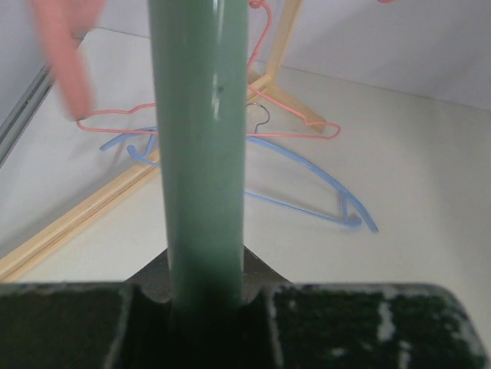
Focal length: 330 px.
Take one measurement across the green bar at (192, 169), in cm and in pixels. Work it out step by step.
True size ≈ 1.5 cm
Edges: (162, 171), (244, 167)
Size in pixels = √((244 - 162)² + (171 - 167)²) = 82 px
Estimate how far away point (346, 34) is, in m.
0.624
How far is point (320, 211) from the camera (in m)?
0.519
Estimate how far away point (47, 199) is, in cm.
47.5
